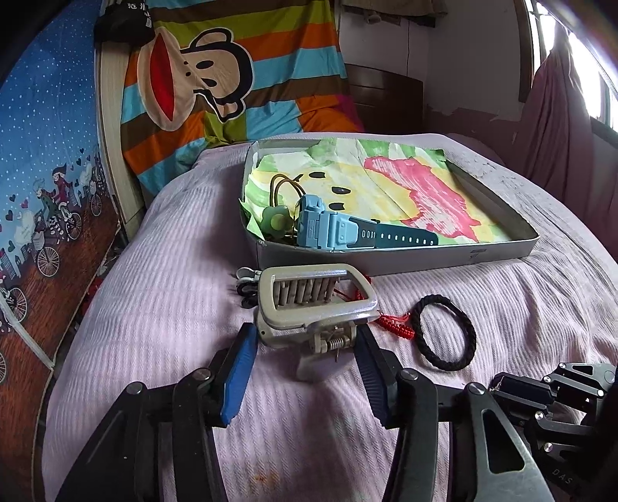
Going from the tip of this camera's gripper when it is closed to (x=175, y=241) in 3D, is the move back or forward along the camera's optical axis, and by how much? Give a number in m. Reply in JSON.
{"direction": "forward", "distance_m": 0.028}

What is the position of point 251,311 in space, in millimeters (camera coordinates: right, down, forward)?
(-30, 23, 129)

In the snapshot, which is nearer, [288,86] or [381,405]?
[381,405]

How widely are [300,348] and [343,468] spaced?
0.197 feet

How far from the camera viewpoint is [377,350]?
0.297 feet

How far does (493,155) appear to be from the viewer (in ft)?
2.708

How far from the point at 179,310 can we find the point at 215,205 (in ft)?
0.412

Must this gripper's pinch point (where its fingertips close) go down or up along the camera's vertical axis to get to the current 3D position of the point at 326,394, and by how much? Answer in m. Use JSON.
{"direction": "down", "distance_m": 0.024}

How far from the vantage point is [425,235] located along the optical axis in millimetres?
161

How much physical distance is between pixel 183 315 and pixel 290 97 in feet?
4.338

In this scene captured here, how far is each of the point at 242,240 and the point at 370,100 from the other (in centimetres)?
165.4

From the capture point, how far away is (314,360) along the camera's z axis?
0.343ft

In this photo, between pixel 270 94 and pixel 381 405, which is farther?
pixel 270 94

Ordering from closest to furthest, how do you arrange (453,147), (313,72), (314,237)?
(314,237), (453,147), (313,72)

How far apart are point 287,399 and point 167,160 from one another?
120.4 centimetres

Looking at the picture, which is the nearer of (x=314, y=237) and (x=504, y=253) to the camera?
(x=314, y=237)

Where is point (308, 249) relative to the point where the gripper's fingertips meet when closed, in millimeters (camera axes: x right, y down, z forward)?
(2, -46, 3)

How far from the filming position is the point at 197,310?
115 millimetres

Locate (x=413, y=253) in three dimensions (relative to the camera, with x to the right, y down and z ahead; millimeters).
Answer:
(75, -11, 152)

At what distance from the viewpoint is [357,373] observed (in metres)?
0.112

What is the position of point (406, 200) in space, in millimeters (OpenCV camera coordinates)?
(125, -85, 265)

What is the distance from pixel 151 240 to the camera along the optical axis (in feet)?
0.527

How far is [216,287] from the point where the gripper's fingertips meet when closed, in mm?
57

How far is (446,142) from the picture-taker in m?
0.429

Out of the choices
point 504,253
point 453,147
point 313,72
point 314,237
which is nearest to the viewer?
point 314,237

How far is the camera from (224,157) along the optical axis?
0.390 m

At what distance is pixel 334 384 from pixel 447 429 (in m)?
0.068
